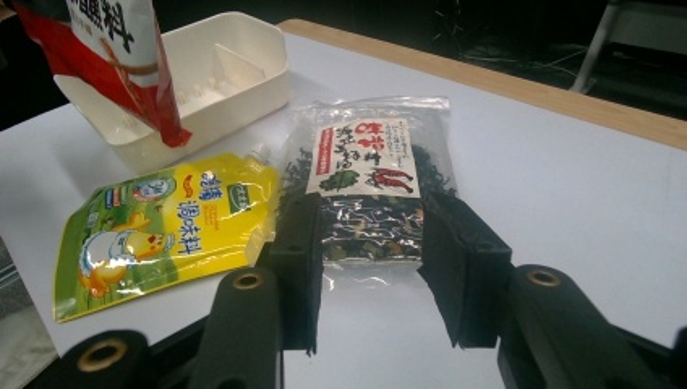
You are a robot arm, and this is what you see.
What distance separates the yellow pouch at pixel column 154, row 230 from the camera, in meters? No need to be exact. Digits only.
0.31
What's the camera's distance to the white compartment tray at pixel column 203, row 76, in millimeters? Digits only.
502
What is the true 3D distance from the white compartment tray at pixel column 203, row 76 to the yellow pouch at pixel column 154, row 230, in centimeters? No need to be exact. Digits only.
28
